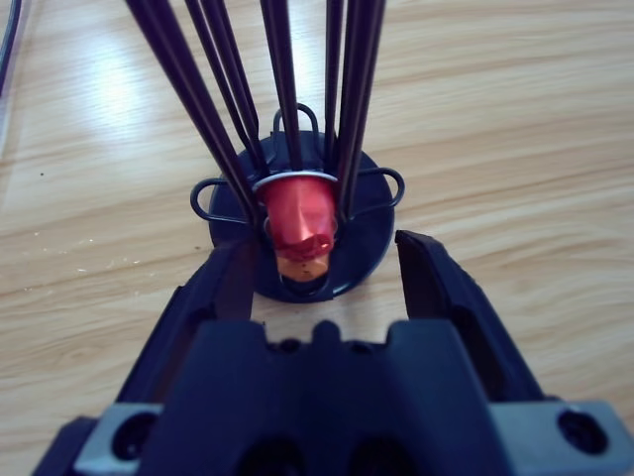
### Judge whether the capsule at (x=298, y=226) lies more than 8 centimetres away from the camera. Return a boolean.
True

